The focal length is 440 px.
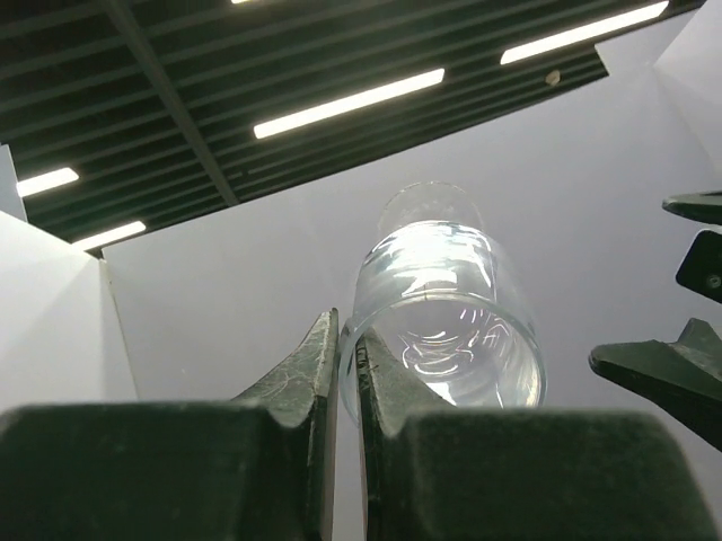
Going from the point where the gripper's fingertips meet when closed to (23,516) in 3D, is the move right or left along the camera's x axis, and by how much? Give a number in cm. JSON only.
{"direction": "left", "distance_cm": 2.0}

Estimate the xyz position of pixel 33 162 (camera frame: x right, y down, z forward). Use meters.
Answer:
(-1.577, -0.547, 2.158)

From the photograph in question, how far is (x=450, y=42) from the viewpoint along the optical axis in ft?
8.141

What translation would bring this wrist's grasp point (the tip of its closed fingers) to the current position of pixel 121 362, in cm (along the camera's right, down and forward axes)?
(-39.2, 13.2, 59.7)

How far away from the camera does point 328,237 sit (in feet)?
2.818

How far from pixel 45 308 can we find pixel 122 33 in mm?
1530

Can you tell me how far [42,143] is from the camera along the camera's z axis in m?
2.063

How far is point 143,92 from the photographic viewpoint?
200.9 cm

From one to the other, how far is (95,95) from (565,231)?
203.5 cm

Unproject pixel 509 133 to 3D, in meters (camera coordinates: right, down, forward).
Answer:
(0.323, -0.289, 0.908)

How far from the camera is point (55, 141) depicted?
206.4 cm

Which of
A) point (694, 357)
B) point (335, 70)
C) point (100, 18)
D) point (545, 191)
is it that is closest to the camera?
point (694, 357)

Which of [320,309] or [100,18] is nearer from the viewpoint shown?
[320,309]

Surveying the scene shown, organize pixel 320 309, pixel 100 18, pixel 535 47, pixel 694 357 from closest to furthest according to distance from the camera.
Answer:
pixel 694 357, pixel 320 309, pixel 100 18, pixel 535 47

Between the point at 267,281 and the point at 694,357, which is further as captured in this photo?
the point at 267,281

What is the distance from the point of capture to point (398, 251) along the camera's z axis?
14.6 centimetres

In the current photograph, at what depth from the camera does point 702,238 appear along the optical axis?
0.925ft

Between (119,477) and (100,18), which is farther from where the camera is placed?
(100,18)

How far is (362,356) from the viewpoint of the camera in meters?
0.108

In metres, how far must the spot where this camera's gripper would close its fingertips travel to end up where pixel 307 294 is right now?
0.683

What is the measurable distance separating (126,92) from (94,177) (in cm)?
66.1

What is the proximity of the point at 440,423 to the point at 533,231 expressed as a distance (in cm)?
90.0

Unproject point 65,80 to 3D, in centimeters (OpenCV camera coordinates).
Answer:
(-118.6, -79.8, 180.7)

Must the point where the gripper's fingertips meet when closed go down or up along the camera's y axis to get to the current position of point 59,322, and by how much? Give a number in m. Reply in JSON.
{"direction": "down", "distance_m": 0.051}

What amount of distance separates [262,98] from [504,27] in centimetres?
145.5

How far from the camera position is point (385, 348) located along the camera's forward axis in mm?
115
